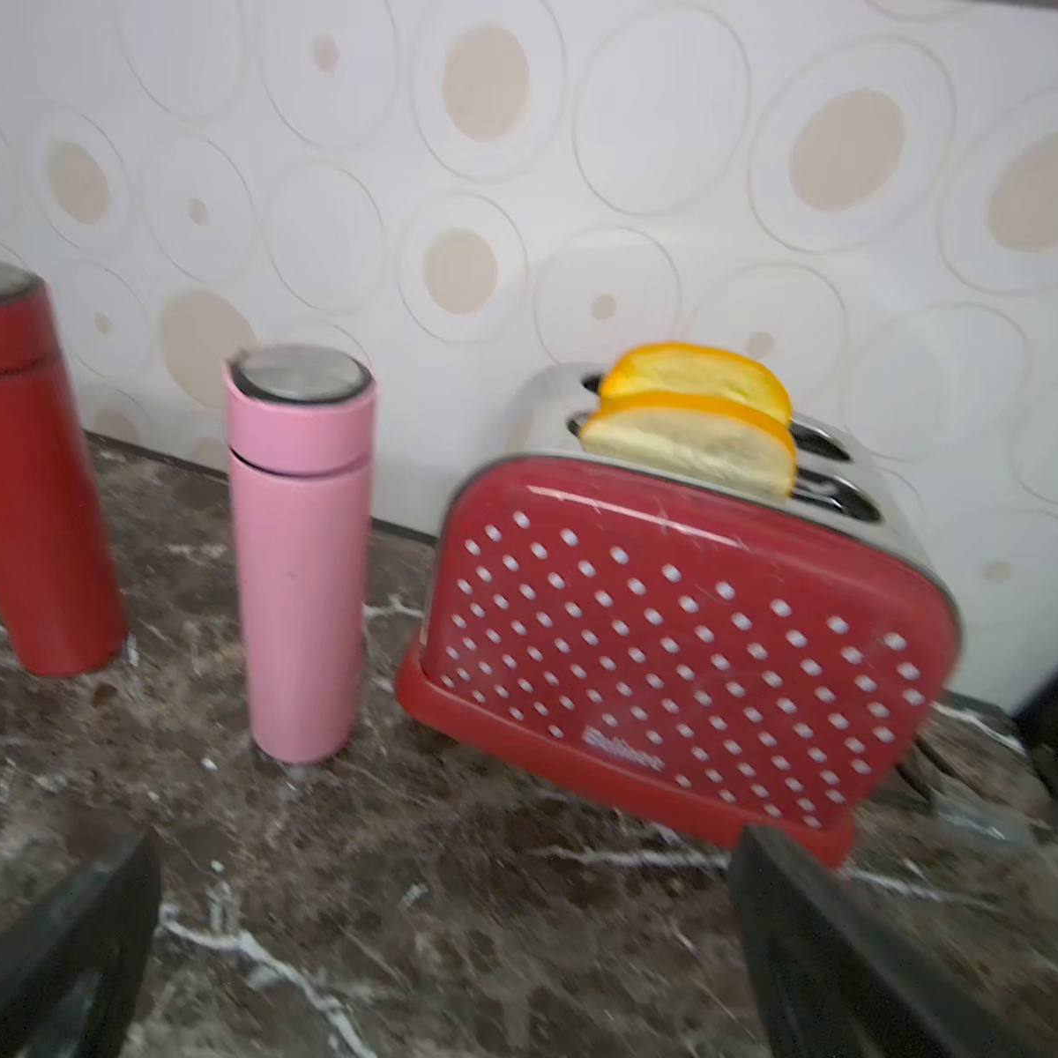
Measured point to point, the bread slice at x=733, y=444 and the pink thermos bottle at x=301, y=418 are 19.0 cm apart.
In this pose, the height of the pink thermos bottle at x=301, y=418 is 22.1 cm.
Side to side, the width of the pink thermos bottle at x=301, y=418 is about 5.9 cm.
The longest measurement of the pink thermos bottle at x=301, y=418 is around 22.1 cm.
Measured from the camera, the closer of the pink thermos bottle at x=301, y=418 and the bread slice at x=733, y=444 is the pink thermos bottle.
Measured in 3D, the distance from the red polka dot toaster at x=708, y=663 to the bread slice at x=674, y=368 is 14.1 cm.
